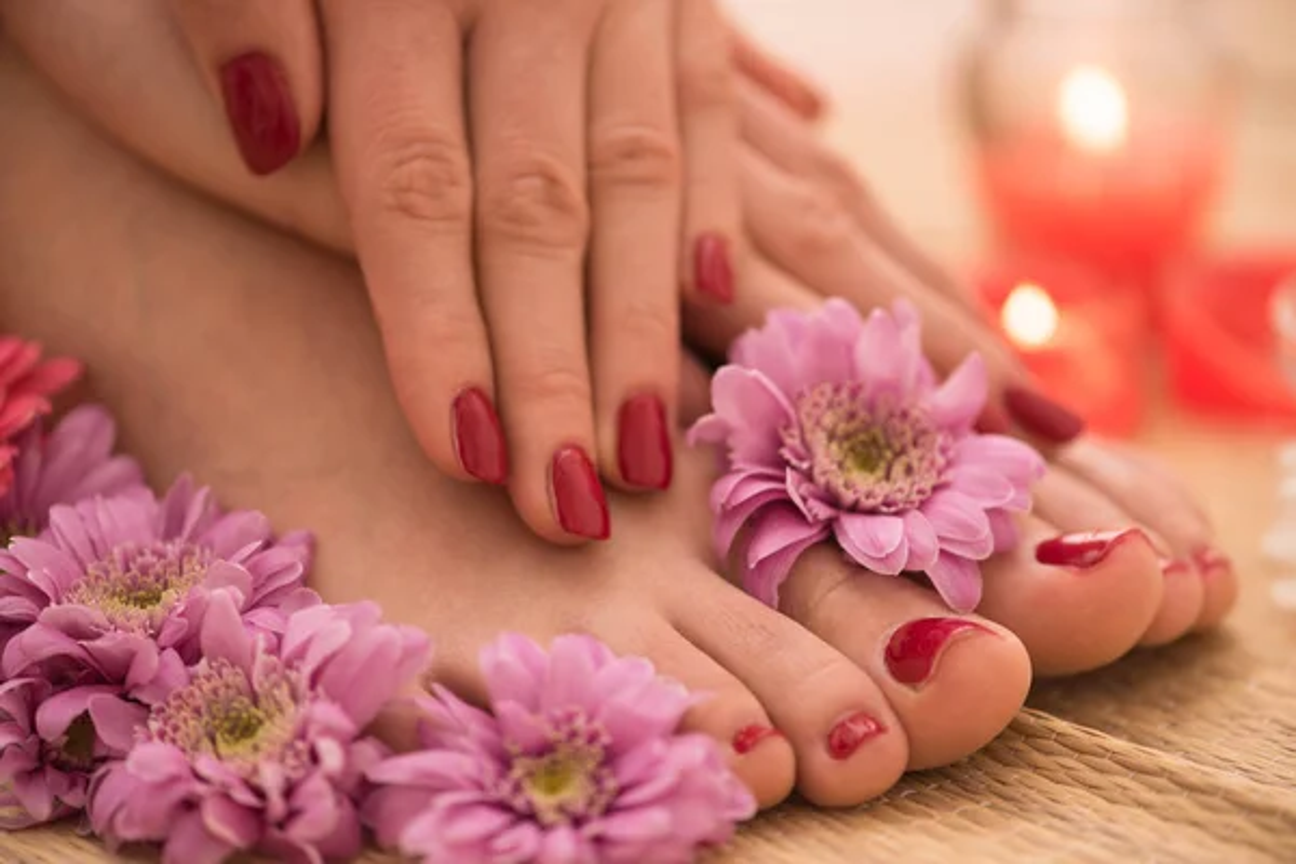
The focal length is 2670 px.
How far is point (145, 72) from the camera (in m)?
0.48
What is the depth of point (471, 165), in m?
0.47
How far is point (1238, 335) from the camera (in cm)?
61.6
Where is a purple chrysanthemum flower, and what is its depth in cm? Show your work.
Location: (858, 452)
Endpoints: (711, 383), (1014, 525)
Apparent size = sqrt((1014 - 711)^2 + (525 - 383)^2) = 335 px
True size: about 5.5 cm
Distance = focal length * true size / apparent size = 2670 * 5.5 / 335 = 43.8 cm
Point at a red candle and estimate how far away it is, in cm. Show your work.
Location: (1100, 182)
Endpoints: (981, 171), (1210, 193)
Apparent size = sqrt((1210 - 981)^2 + (193 - 171)^2) = 230 px
True size: about 5.9 cm
Distance = focal length * true size / apparent size = 2670 * 5.9 / 230 = 68.5 cm
